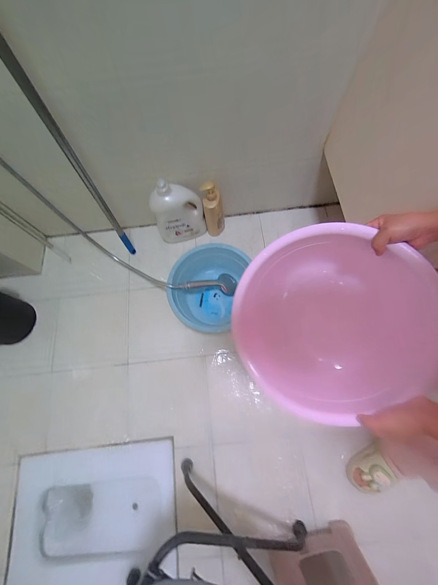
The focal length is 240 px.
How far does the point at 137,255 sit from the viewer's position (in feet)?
3.752

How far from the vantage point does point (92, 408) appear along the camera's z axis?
0.889 meters

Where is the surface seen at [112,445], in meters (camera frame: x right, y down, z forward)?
(-0.384, 0.548, 0.859)

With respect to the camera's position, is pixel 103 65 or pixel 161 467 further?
pixel 161 467

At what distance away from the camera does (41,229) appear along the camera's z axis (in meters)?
1.069

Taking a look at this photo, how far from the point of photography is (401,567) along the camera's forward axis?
0.717m

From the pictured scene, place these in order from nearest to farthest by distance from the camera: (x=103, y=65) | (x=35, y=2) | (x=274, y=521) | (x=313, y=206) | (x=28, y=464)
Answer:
(x=35, y=2)
(x=103, y=65)
(x=274, y=521)
(x=28, y=464)
(x=313, y=206)

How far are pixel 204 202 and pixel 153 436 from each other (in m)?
0.879

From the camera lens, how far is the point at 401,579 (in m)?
0.702

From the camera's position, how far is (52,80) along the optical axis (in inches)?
22.11

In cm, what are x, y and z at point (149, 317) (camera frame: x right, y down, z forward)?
(-29.2, 10.3, 100.3)

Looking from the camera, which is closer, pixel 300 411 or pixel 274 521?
pixel 300 411

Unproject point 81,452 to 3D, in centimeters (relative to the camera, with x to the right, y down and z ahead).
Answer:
(-49.8, 57.8, 86.4)

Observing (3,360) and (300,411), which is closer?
(300,411)

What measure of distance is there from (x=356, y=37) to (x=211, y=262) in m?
0.726

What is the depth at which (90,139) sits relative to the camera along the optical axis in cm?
72.0

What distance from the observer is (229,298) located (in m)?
0.997

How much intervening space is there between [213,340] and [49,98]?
34.04 inches

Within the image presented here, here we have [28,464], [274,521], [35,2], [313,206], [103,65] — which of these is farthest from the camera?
[313,206]

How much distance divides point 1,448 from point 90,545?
1.534ft

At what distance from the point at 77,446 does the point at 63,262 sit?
73.5 cm

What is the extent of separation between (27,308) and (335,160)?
4.076ft

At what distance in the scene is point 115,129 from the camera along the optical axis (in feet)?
2.260
